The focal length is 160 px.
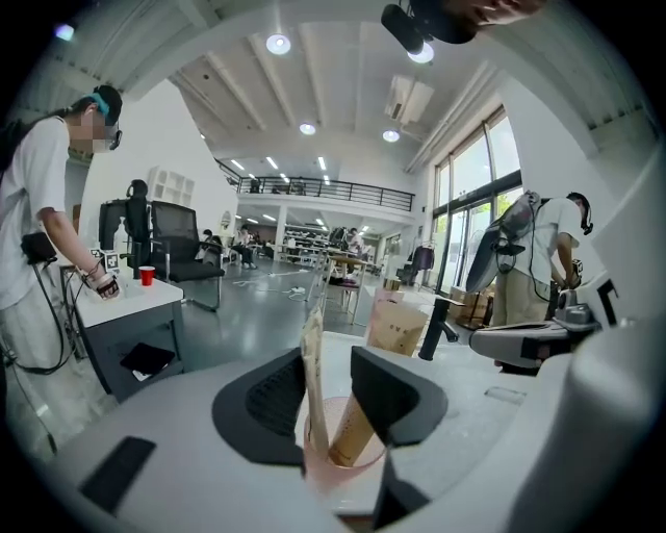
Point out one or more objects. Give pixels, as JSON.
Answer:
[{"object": "cup", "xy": [338, 463]}, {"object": "flat kraft-paper toothbrush pack", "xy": [310, 380]}]

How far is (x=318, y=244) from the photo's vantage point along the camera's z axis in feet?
19.645

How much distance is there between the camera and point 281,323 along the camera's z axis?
4.602 ft

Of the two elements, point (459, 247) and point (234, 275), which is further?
point (459, 247)

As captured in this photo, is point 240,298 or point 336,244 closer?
point 240,298

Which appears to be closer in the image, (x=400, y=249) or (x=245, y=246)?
(x=245, y=246)

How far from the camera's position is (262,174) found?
635.0 cm

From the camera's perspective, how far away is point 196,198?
2682mm

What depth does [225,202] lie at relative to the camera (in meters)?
3.693

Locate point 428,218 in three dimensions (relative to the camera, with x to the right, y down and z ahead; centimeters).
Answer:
(316.9, -162.5, 457.2)

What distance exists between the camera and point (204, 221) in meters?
3.083

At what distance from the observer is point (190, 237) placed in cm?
118.4

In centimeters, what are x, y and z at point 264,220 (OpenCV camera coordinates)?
(-287.2, -204.4, 633.6)

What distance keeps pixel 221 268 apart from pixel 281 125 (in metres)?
7.041

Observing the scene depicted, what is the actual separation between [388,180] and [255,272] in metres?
5.597

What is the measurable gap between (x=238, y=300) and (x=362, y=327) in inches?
57.50

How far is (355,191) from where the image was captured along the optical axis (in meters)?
5.562

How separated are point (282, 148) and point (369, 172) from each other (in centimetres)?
373.2
